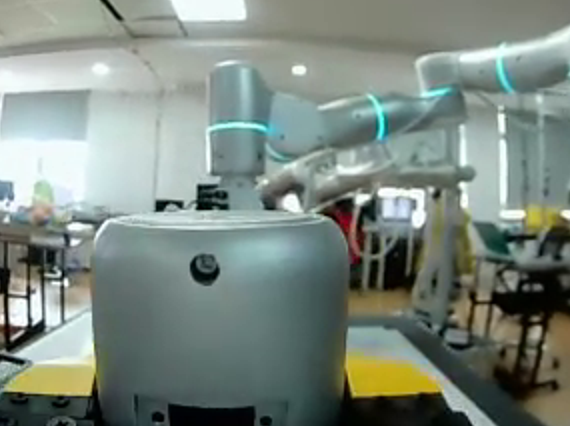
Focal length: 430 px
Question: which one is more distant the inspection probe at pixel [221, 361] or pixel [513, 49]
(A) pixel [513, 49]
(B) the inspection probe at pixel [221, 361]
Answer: (A) pixel [513, 49]

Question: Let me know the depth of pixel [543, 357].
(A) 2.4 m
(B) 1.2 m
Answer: (A) 2.4 m

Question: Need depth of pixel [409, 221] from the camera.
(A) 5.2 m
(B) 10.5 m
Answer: (A) 5.2 m

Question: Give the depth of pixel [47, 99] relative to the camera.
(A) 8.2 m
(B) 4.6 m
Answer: (B) 4.6 m

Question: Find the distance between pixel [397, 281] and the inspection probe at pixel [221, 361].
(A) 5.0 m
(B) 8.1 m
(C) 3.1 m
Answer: (A) 5.0 m

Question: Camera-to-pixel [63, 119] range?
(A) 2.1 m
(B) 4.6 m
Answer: (B) 4.6 m

